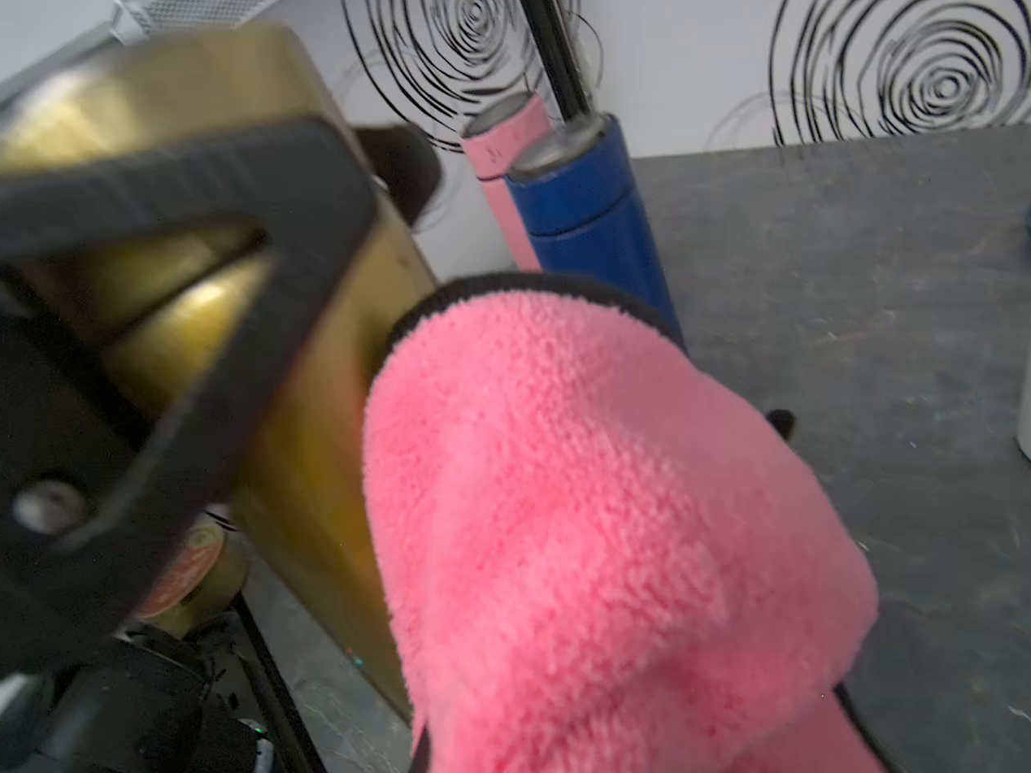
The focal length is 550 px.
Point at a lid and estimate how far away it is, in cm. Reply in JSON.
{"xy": [567, 143], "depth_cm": 27.5}
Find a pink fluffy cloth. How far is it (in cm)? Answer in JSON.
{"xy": [632, 593], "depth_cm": 5.8}
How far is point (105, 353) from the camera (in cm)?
9.1
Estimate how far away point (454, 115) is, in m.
0.71
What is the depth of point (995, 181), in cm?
43.4
